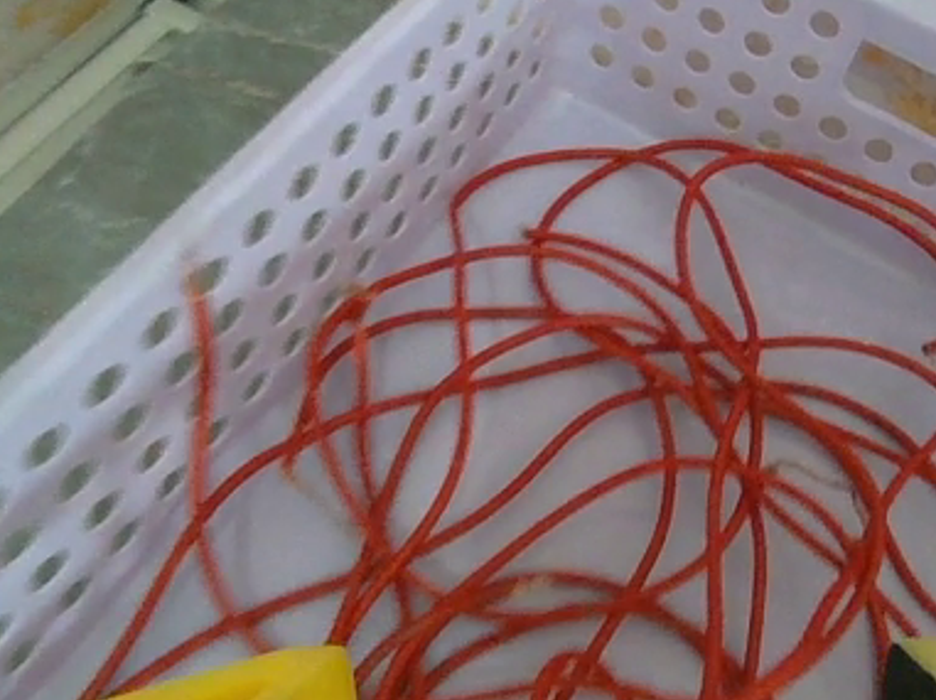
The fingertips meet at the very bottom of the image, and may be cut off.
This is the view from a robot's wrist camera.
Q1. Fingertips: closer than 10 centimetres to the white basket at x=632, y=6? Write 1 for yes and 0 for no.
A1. 0

